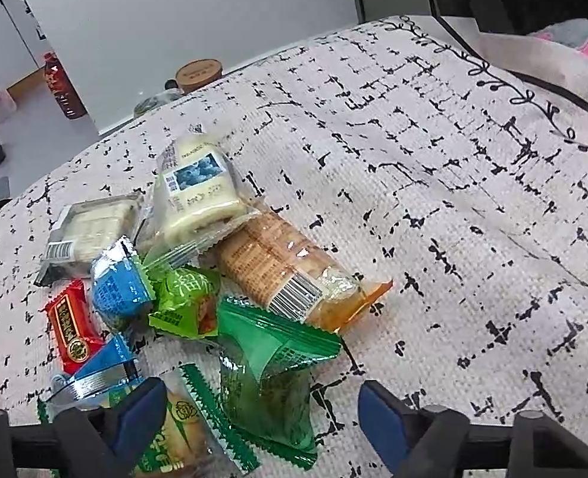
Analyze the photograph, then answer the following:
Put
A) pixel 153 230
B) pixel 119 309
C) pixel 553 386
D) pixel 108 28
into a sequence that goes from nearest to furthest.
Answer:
1. pixel 553 386
2. pixel 119 309
3. pixel 153 230
4. pixel 108 28

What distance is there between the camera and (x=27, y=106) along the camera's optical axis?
1.886 metres

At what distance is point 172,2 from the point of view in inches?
45.02

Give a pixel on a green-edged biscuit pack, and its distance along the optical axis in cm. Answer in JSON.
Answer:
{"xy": [179, 436], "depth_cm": 16.2}

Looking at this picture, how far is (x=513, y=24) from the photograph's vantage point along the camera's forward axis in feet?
0.911

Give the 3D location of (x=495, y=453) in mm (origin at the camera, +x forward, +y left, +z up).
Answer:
(78, -43, -43)

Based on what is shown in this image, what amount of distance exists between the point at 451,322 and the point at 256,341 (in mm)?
85

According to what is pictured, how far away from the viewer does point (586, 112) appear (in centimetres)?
23.8

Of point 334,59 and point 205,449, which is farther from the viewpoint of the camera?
point 334,59

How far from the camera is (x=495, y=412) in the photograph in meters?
0.156

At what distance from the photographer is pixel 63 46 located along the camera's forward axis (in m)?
1.104

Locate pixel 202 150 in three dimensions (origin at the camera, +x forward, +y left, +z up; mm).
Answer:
(260, 54, 54)

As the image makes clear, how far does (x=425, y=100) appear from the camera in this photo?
0.290 meters

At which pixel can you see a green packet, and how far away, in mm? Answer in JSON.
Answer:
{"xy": [274, 364], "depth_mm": 155}

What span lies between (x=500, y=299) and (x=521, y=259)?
0.020 m

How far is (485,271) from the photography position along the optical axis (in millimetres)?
180

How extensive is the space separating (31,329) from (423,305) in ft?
0.800

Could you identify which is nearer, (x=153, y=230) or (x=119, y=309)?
(x=119, y=309)

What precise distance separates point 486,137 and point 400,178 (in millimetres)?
78
